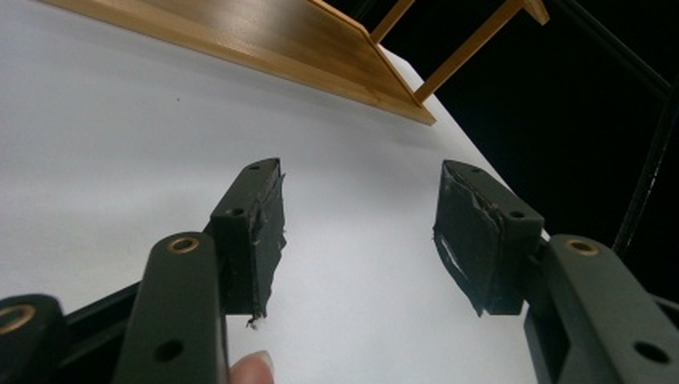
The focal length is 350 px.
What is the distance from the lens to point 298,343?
14.9 centimetres

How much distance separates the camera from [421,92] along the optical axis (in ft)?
1.734

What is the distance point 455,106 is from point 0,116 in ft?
4.395

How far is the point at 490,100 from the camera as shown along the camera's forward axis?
48.61 inches

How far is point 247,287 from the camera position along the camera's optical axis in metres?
0.082

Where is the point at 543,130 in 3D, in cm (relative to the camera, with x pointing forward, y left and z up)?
(114.5, -67.6, 20.6)

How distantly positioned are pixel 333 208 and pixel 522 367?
191 mm

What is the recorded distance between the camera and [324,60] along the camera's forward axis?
37.6cm

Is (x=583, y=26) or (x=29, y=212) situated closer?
(x=29, y=212)

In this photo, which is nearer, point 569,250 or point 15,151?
point 569,250

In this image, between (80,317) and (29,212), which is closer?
(80,317)

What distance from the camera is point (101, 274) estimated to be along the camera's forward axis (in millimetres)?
116

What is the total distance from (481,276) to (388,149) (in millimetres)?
273

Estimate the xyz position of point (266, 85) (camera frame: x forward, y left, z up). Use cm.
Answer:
(26.9, 5.7, 8.3)

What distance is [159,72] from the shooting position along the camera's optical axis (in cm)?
19.8

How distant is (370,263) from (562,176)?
1.150m

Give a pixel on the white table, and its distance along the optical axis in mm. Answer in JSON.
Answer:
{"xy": [120, 144], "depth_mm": 152}

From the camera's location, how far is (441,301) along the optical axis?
0.242 meters
